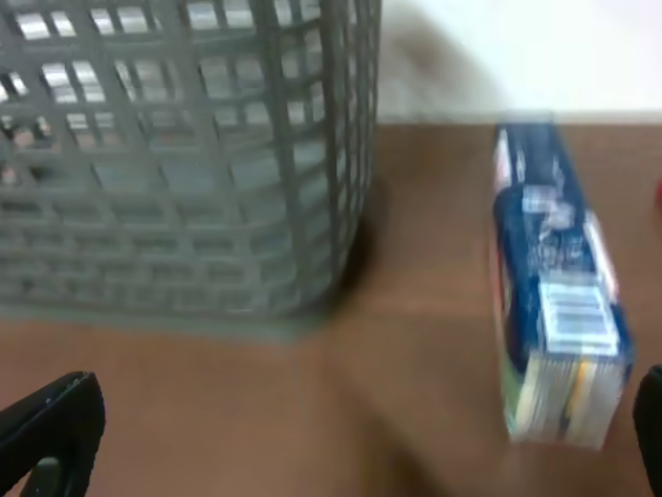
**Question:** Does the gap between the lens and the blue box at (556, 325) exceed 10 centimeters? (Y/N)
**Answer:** Y

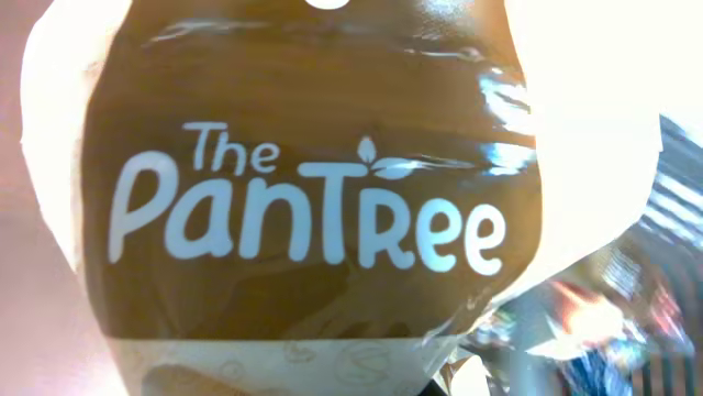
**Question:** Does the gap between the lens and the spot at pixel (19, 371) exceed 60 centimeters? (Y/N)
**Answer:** N

